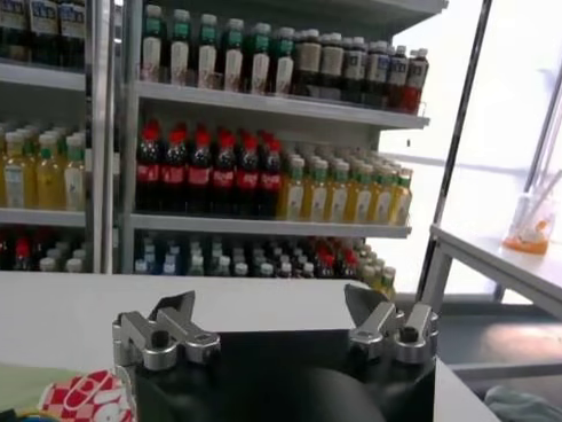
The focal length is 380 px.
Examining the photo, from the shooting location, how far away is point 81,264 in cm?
105.5

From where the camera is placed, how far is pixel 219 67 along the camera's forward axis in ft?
3.502

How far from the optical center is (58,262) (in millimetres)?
1060

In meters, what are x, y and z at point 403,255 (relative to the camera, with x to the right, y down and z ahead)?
(0.620, 0.224, 1.957)

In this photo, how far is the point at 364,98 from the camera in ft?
3.867

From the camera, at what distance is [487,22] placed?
107.6cm

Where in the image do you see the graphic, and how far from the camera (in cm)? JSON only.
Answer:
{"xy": [87, 396], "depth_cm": 30.4}

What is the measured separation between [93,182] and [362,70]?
819 mm

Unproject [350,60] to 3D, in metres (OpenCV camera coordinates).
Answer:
(0.205, -0.444, 1.133)

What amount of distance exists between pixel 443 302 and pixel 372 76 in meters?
1.598

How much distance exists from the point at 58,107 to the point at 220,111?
539 millimetres

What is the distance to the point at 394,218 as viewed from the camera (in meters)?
1.263

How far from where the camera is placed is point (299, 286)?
59.4cm

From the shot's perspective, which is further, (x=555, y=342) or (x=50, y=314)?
(x=555, y=342)

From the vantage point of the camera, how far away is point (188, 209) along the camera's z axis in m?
1.097

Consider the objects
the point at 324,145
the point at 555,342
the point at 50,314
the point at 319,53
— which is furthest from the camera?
the point at 555,342

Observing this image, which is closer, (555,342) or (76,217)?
(76,217)

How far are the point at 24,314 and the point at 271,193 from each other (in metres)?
0.791
